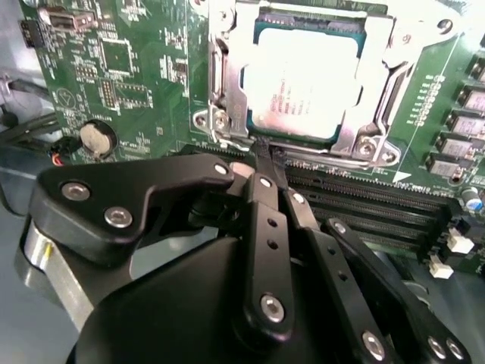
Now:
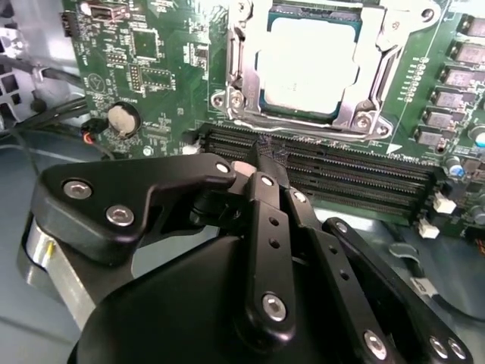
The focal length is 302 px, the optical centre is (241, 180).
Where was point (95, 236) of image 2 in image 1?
on the gripper
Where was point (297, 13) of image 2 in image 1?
[289, 23]
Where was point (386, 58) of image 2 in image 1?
[394, 76]
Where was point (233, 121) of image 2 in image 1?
[218, 144]
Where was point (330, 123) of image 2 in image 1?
[329, 148]
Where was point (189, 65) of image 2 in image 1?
[167, 81]
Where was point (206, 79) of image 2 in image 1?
[187, 96]
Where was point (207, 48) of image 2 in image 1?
[186, 61]
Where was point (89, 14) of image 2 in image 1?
[49, 22]
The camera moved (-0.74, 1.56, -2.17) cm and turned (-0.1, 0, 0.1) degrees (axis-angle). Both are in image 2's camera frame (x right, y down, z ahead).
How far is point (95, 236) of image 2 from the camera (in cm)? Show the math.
Match in image 1: it moves with the camera, so can't triangulate
Estimated depth ≈ 6.5 cm
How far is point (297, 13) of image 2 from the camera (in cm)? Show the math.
Match in image 1: (289, 23)
Lens distortion: small
With the camera's turn undone = (289, 23) rotated by (0.1, 0, -0.1) degrees = (289, 22)
Disparity in y = 22 - 13 = 9 px, too small to triangulate
Estimated depth ≈ 13.6 cm
